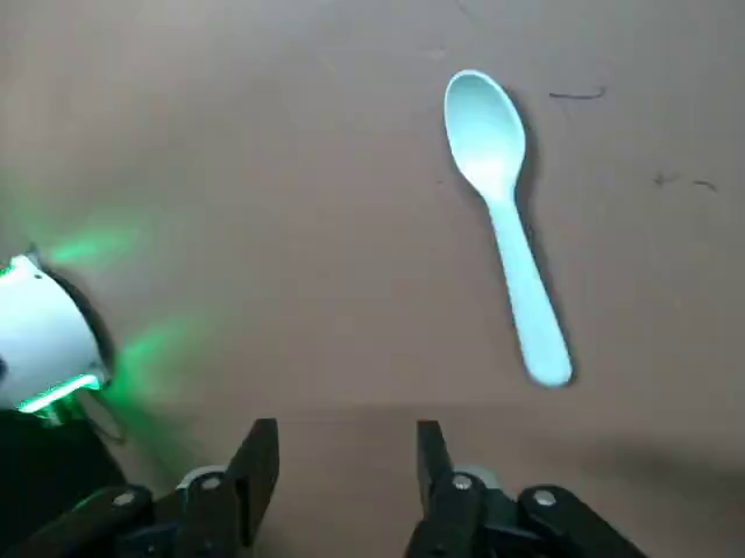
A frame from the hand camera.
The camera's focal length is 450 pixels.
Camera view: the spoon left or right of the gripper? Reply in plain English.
In the photo, the spoon is found to the right of the gripper.
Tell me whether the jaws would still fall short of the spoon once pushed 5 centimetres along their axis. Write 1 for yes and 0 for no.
1
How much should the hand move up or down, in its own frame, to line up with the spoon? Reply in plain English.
In the gripper frame, the vertical correction needed to align with the spoon is 7.4 centimetres up.
